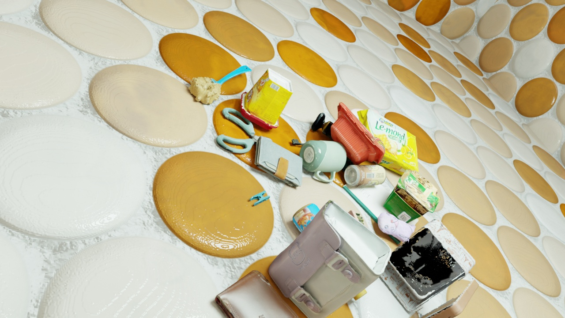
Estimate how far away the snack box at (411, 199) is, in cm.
110.5
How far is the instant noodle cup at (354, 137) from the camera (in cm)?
112.4
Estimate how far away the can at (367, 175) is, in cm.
112.6
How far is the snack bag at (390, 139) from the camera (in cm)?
129.3
